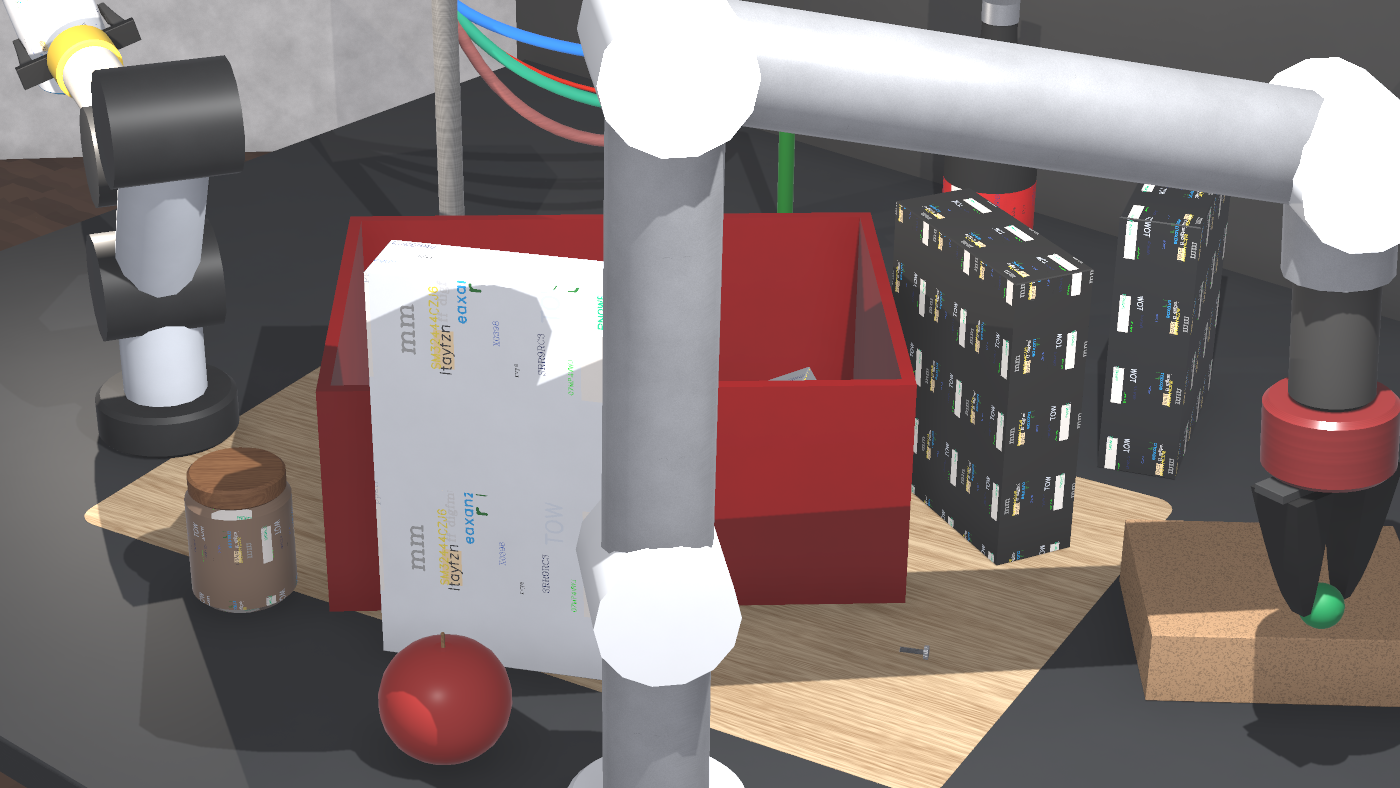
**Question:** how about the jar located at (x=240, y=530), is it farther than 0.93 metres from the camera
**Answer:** Yep.

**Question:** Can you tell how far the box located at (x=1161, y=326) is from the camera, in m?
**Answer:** 1.92

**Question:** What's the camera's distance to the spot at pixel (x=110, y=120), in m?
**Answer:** 1.74

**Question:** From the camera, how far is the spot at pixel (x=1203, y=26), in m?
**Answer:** 2.25

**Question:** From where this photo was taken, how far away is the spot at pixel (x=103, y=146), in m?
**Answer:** 1.79

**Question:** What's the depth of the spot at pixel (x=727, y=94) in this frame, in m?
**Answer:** 1.30

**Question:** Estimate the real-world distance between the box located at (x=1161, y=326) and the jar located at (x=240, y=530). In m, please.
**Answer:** 0.69

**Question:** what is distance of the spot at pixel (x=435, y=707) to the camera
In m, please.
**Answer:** 1.58

